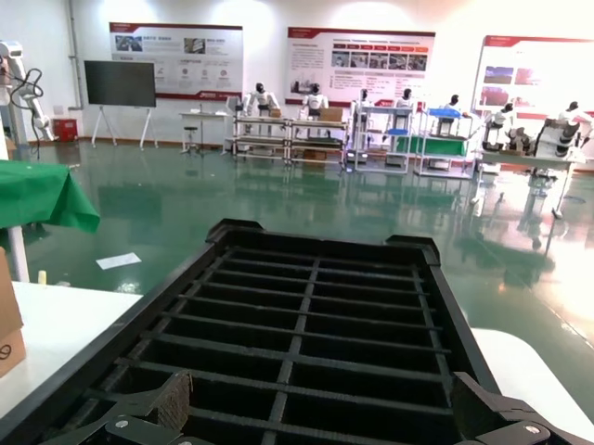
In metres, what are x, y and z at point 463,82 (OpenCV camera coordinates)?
(2.754, -2.378, 6.040)

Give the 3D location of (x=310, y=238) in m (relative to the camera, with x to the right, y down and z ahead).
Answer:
(0.017, 0.021, 0.558)

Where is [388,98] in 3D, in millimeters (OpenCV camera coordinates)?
(1554, -2197, 6309)

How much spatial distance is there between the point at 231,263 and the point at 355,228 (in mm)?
3091

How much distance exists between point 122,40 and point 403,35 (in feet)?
16.433

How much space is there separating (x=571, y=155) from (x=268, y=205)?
3647 millimetres

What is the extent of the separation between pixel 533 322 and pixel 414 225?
1710mm

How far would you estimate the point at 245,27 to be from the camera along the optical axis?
6.344 m

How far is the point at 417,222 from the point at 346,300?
3657mm

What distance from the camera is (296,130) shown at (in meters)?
6.485

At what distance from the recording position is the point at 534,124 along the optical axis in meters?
5.824

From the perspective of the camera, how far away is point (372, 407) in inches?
10.91

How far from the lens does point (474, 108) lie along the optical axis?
597.0 cm

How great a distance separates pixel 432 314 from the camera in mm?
414

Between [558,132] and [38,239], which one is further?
[558,132]

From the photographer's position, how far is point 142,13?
6.475m

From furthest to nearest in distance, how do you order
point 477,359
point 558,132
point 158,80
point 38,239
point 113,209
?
point 158,80, point 558,132, point 113,209, point 38,239, point 477,359

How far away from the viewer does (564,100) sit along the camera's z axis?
5.670 m

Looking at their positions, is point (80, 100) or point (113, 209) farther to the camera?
point (80, 100)

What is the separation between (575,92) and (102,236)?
6.857 metres

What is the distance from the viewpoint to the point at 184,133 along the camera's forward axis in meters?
6.871

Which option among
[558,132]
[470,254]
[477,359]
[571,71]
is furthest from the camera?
[571,71]

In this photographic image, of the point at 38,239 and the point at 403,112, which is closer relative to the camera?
the point at 38,239
